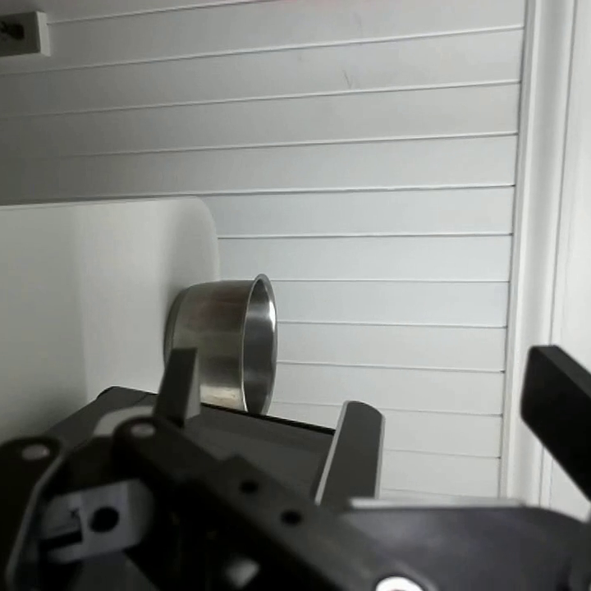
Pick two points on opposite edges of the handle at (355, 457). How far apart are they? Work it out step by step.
True span ≈ 2.5 cm
Edge pixels: (329, 450), (381, 465)
Apparent span = √((381 − 329)² + (465 − 450)²) = 54 px
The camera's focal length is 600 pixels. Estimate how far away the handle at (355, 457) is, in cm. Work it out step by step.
Distance = focal length × true span / apparent span = 600 × 2.5 / 54 = 27.8 cm
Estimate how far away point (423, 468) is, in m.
1.158
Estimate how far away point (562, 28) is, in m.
0.935
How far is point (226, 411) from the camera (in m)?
0.405
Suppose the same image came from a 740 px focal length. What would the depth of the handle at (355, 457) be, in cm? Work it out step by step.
Distance = focal length × true span / apparent span = 740 × 2.5 / 54 = 34.3 cm
